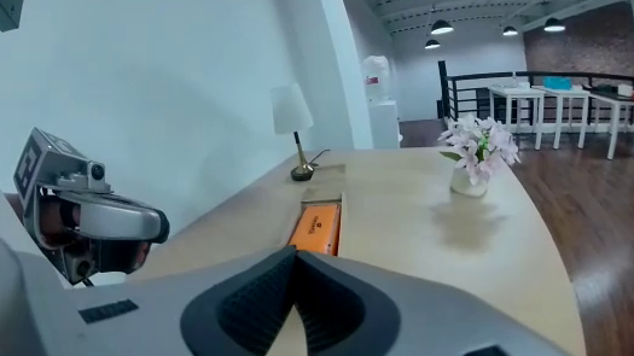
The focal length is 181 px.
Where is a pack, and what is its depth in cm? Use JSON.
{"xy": [314, 228], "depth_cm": 34.4}
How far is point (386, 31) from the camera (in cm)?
440.6
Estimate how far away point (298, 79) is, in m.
1.172
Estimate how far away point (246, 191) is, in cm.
78.5
